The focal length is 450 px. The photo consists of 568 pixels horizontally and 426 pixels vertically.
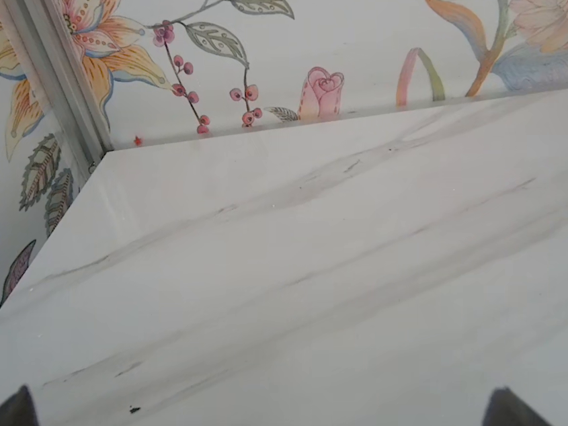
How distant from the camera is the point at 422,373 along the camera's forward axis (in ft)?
0.803

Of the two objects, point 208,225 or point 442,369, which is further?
point 208,225

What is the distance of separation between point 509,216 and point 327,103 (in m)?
0.244

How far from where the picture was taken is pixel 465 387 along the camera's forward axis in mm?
236

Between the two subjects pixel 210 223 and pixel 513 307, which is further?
pixel 210 223

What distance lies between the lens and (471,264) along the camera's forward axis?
0.292 metres

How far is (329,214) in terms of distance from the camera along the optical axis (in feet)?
1.156

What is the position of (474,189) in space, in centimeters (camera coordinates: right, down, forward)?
(14.0, -1.8, 34.3)

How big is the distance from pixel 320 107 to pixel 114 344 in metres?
0.323

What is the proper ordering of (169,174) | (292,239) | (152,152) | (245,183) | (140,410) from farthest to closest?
(152,152), (169,174), (245,183), (292,239), (140,410)

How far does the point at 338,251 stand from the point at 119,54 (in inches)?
13.04

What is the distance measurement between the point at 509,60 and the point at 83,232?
44.3 cm

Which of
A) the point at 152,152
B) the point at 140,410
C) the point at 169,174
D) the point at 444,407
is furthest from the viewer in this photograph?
the point at 152,152

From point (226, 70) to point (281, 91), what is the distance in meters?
0.065

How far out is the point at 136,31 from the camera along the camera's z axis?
46.5cm

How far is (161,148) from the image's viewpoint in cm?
48.0

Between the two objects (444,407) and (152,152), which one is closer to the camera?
(444,407)

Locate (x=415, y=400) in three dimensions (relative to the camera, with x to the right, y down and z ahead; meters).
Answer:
(0.063, 0.084, 0.235)

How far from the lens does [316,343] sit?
269 mm

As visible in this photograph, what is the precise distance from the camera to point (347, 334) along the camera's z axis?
270 mm

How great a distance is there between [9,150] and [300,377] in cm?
35.1

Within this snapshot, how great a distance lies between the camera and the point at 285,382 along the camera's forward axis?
0.254 m

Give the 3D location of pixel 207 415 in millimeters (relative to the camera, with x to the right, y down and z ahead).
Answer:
(-41, 97, 247)
